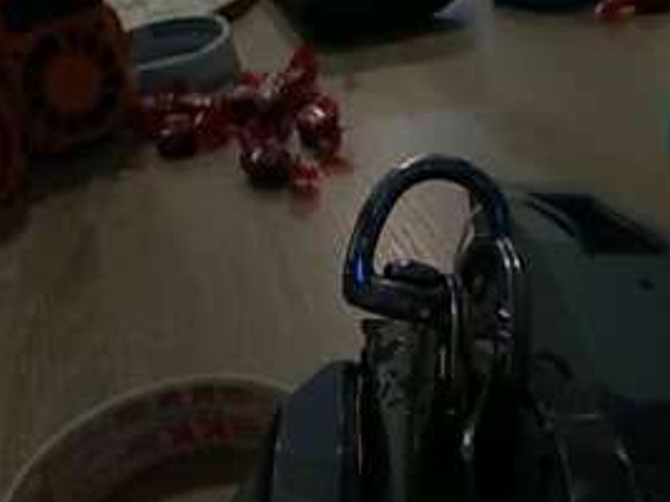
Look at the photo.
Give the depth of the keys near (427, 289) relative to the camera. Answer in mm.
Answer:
About 98 millimeters.
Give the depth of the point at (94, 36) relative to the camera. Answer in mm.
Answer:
About 453 millimeters.
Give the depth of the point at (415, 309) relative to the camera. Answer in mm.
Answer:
About 96 millimeters.
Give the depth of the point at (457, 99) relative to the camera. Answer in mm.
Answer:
About 446 millimeters.
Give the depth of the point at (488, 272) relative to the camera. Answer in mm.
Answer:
About 93 millimeters.
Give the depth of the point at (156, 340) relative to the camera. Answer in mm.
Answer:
About 321 millimeters.
